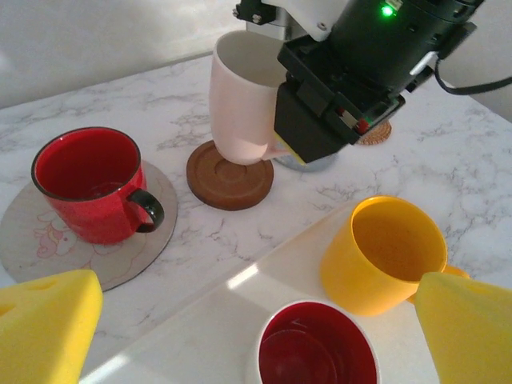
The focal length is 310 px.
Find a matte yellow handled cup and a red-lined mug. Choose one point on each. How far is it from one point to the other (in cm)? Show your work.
Matte yellow handled cup: at (378, 258), depth ≈ 33.1 cm
Red-lined mug: at (88, 174), depth ≈ 32.9 cm
Difference in the image plane ≈ 31.9 cm
Depth difference = 33.1 - 32.9 = 0.2 cm
Distance = √(difference in the image plane² + depth difference²) = √(31.9² + 0.2²) = 31.9 cm
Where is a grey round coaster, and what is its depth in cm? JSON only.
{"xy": [40, 247], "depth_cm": 31.0}
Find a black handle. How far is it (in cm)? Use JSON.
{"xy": [139, 196], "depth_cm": 26.7}
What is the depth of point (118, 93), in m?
0.468
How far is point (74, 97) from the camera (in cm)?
45.1
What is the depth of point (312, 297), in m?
0.312
